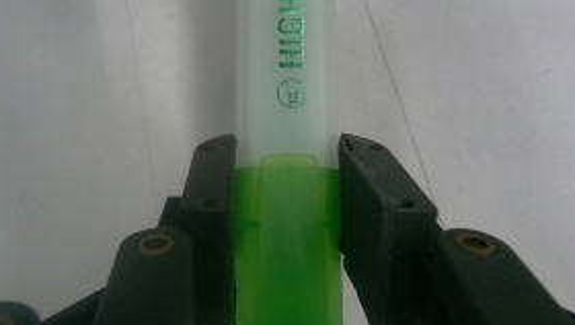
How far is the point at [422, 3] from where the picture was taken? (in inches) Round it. ~7 in
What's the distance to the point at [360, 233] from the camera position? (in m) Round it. ~0.08 m
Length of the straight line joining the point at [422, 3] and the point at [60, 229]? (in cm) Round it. ~16 cm
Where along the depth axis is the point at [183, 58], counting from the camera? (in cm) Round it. ~16 cm
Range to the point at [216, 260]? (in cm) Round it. ~7 cm
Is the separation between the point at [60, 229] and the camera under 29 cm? yes
